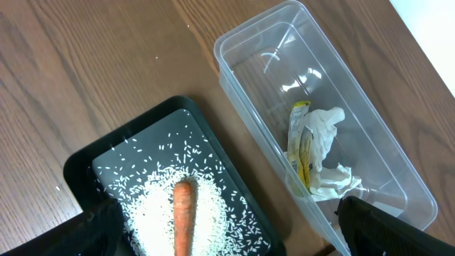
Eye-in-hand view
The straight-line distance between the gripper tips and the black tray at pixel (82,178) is thirty centimetres.
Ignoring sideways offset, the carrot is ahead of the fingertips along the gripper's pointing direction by sixteen centimetres.
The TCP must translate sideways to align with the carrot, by six centimetres to the left.
